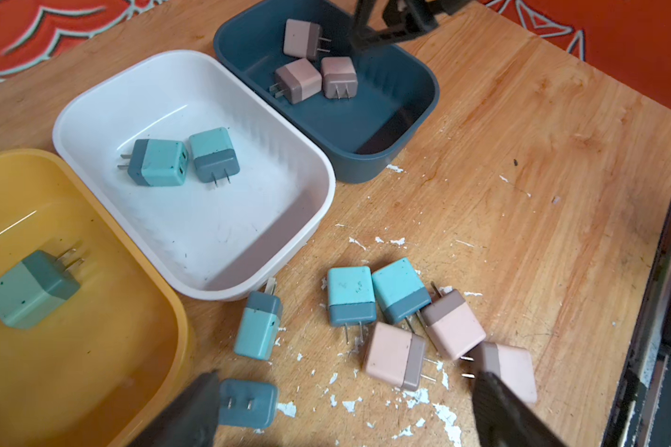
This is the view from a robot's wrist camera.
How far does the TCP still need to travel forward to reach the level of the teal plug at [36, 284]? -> 13.7 cm.
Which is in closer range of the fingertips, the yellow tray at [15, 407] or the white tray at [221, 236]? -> The white tray.
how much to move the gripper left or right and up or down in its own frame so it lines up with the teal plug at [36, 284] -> Left 24.6 cm, then down 7.7 cm.
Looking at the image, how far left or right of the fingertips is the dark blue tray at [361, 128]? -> Right 2.3 cm.
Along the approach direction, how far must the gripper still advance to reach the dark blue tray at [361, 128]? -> 33.1 cm.
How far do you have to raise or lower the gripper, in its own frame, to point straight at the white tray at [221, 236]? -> Down 7.7 cm.
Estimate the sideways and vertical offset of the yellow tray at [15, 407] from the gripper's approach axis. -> Left 25.0 cm, then down 14.7 cm.
